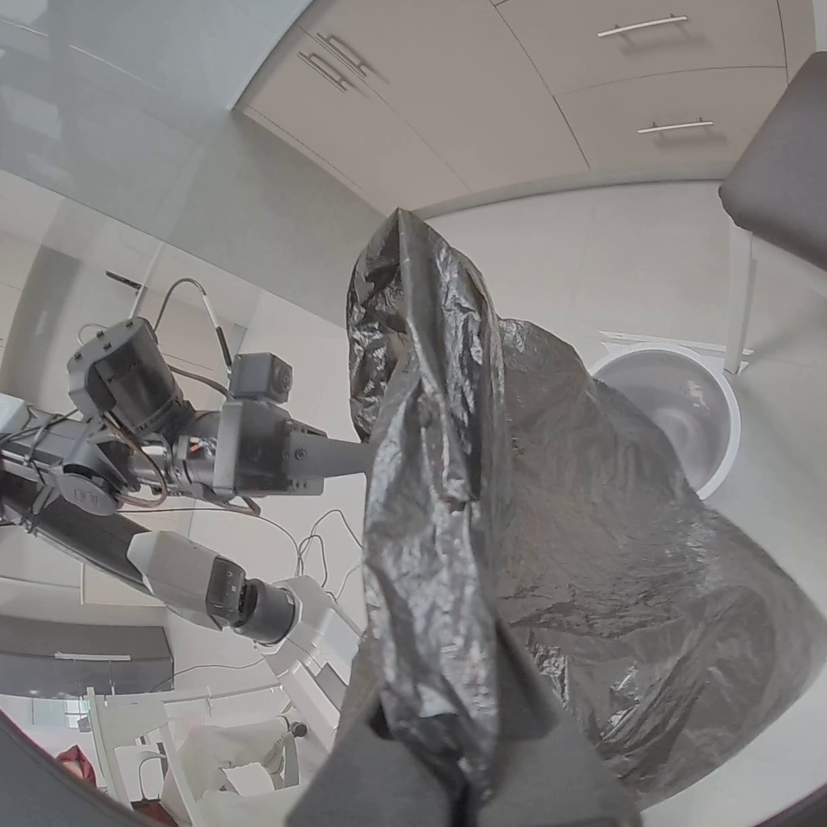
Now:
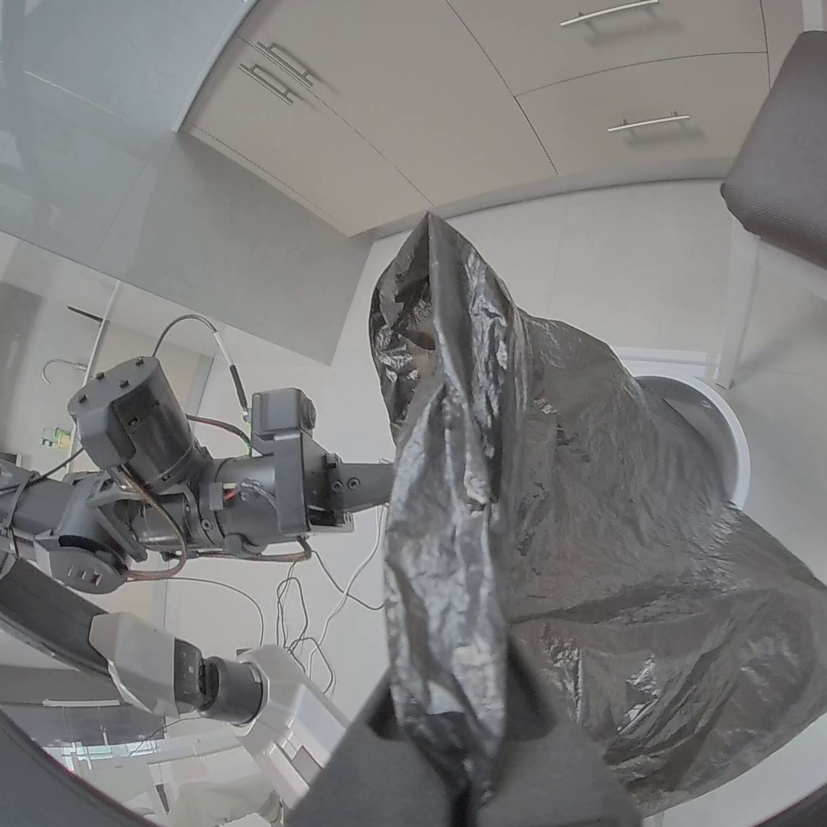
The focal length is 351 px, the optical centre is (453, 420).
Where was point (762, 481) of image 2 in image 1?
[757, 463]
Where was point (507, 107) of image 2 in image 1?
[545, 106]
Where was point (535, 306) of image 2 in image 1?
[561, 290]
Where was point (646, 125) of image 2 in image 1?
[673, 129]
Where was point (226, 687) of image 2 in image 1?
[262, 607]
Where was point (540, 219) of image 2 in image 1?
[571, 210]
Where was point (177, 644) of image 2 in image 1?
[220, 562]
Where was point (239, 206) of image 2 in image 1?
[287, 183]
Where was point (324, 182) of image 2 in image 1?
[369, 164]
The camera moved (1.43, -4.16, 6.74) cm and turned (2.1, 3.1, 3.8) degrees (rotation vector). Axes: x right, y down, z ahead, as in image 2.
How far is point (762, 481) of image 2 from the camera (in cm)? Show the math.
In image 1: (757, 463)
Lens distortion: too large to triangulate
Estimated depth ≈ 45.0 cm
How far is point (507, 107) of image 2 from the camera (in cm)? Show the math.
In image 1: (545, 106)
Lens distortion: too large to triangulate
Estimated depth ≈ 53.9 cm
